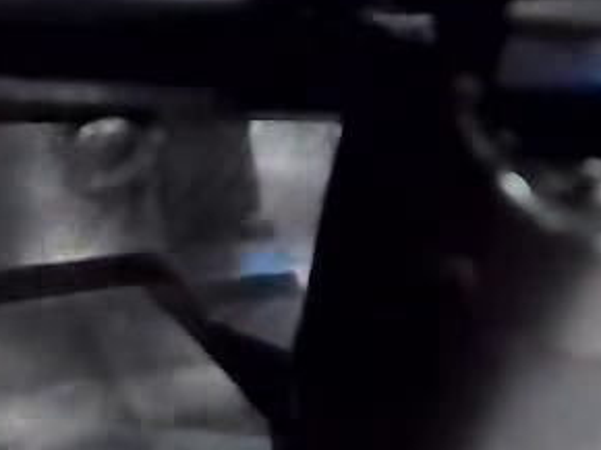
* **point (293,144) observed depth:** 4.4 inches.
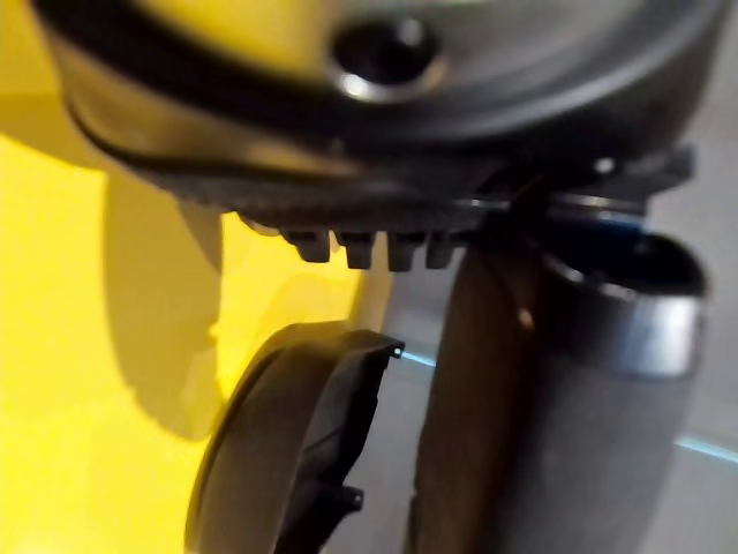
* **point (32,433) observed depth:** 3.5 inches.
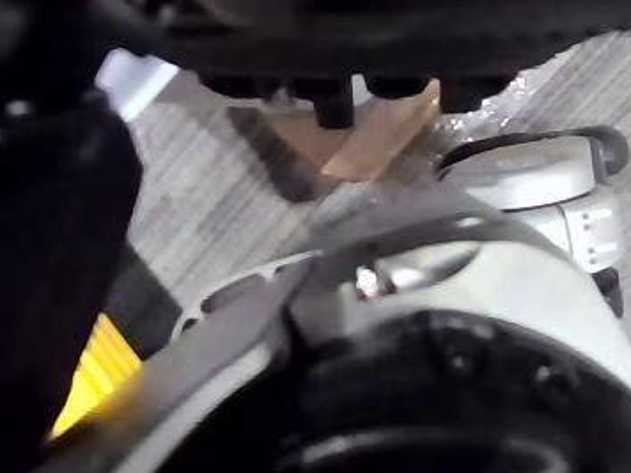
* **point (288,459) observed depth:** 2.9 inches.
